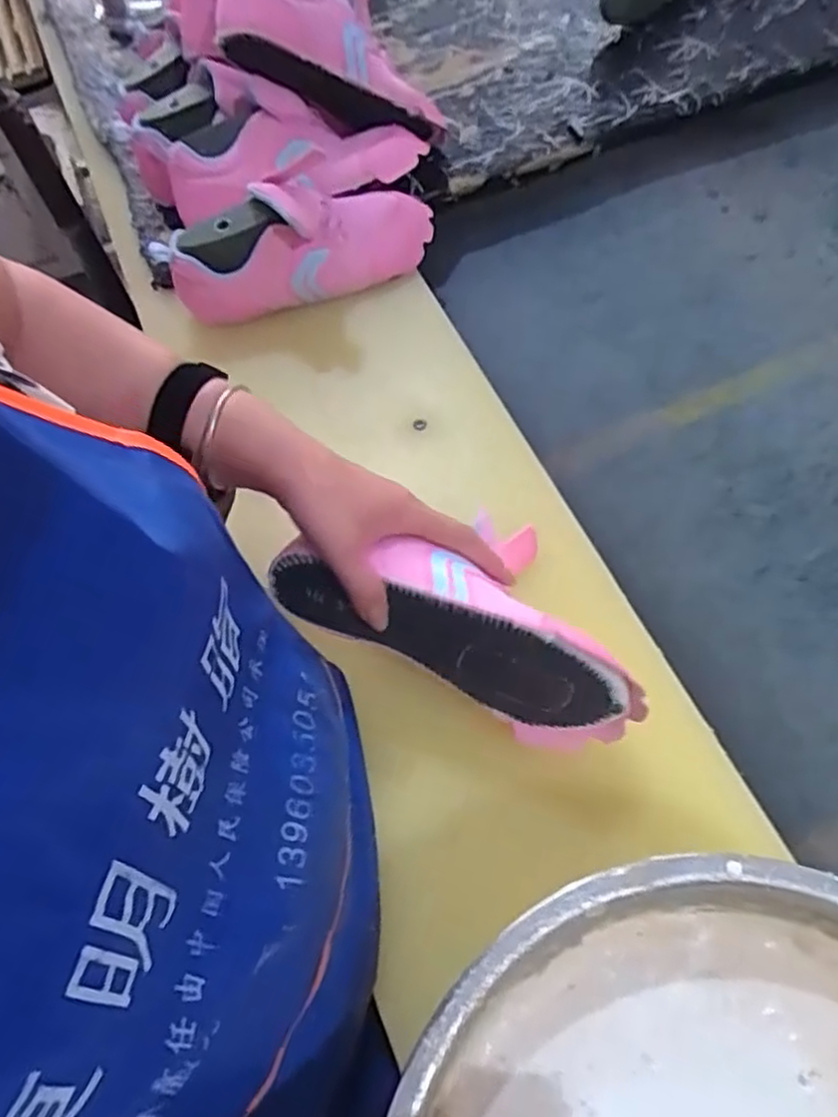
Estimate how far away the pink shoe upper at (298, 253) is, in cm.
65.8
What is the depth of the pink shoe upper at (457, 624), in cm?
47.6
